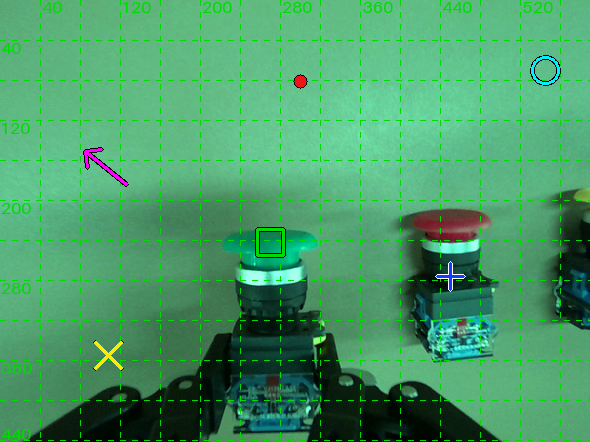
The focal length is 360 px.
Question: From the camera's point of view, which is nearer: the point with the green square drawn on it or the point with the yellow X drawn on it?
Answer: the point with the green square drawn on it

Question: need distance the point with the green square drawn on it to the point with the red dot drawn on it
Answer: 97 millimeters

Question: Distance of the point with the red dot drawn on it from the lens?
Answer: 190 millimeters

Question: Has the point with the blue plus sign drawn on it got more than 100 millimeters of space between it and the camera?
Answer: yes

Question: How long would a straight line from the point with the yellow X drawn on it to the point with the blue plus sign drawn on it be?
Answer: 199 millimeters

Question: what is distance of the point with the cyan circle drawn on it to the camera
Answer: 192 millimeters

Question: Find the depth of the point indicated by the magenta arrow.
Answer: 193 millimeters

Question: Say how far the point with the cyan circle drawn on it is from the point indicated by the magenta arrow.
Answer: 255 millimeters

